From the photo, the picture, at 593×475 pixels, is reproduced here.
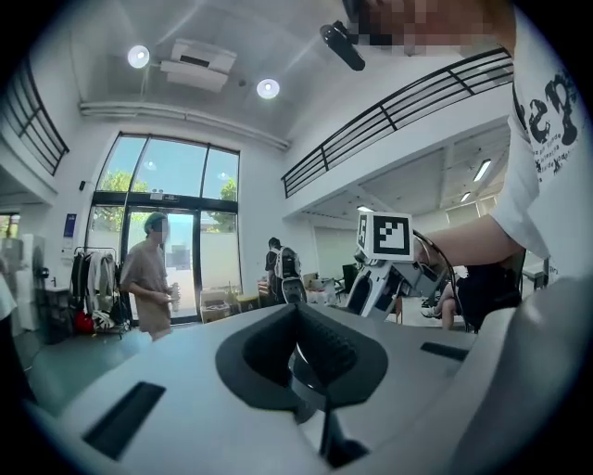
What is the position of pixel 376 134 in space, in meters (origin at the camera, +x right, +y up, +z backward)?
(1.652, 2.076, -2.262)

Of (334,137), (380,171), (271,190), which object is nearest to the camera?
(380,171)

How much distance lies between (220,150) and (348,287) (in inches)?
267.03

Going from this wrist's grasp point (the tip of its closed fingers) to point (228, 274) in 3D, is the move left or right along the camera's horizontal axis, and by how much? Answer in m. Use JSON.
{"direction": "left", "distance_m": 1.699}

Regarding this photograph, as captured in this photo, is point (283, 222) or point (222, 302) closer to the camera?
point (222, 302)

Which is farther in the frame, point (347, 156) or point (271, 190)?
point (271, 190)

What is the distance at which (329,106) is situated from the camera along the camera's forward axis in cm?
316.8

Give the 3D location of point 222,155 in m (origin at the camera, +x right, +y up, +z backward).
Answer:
(-2.298, 2.524, -3.772)

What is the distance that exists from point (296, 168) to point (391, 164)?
2774 mm

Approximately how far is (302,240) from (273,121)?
14.667 ft

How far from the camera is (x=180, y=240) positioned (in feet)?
8.84

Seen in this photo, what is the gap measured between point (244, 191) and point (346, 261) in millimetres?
5046

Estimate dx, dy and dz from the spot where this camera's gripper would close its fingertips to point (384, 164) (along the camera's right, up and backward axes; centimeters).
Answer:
(156.3, 131.6, -199.1)

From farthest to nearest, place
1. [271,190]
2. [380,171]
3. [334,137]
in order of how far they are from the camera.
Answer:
[271,190] > [334,137] > [380,171]

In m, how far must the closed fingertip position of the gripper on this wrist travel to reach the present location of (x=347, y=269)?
5.89

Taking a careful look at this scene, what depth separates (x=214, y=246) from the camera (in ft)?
10.46

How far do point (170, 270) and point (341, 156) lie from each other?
4689 mm

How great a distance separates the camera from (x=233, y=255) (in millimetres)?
3423

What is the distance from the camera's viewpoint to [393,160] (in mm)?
1963

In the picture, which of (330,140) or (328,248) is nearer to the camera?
(330,140)

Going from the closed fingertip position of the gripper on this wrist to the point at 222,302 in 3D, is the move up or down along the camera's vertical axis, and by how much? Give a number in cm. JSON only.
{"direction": "down", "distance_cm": 128.6}

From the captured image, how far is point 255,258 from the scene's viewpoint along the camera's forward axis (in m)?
3.61

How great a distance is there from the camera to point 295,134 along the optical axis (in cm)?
426.8

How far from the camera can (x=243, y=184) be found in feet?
12.52

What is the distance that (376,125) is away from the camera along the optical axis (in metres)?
2.24

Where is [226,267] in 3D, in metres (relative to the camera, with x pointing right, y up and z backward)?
(-1.737, -0.809, -3.257)

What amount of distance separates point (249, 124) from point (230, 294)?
512.2 centimetres
